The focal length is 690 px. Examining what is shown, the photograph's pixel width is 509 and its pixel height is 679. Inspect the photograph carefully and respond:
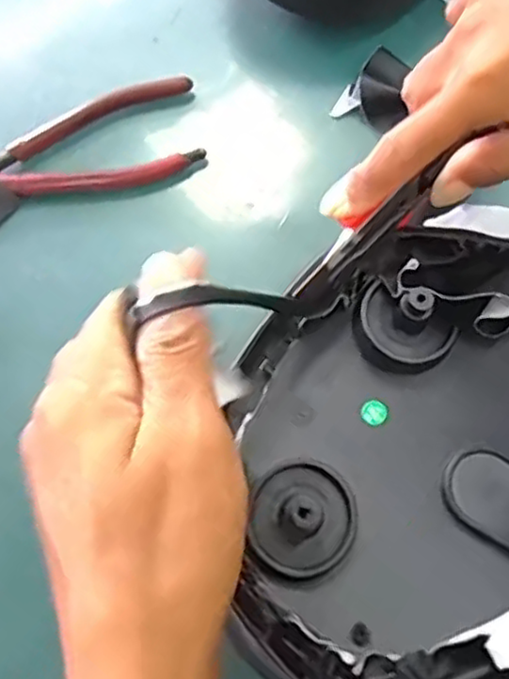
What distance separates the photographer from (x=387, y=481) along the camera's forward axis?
0.897 ft

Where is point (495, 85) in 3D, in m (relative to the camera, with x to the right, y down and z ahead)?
(0.078, -0.083, 0.213)

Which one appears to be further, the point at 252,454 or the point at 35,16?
the point at 35,16

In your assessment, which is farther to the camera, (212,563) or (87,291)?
(87,291)

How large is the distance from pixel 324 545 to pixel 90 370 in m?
0.115

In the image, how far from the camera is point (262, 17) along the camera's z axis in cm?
38.8

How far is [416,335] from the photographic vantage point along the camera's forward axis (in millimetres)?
281

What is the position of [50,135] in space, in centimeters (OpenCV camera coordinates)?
(-11.0, -11.0, 36.8)

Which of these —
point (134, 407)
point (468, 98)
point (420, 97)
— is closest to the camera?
point (134, 407)

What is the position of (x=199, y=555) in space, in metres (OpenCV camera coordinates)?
(-0.013, 0.052, 0.175)

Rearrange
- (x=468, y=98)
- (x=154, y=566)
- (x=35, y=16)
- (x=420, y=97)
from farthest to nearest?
(x=35, y=16)
(x=420, y=97)
(x=468, y=98)
(x=154, y=566)

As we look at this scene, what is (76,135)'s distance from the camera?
374 millimetres

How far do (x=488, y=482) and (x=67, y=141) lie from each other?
0.274m

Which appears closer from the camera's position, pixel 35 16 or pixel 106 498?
pixel 106 498

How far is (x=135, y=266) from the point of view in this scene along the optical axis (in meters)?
0.356

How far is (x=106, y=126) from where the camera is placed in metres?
0.377

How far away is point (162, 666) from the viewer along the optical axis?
0.171m

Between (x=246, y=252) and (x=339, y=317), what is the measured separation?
0.080m

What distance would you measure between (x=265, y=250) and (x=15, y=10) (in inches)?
8.79

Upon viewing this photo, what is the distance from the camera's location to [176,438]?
18.3 centimetres

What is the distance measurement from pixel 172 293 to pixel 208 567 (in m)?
0.075

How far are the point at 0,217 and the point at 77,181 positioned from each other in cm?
4.2

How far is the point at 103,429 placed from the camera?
18.6 cm
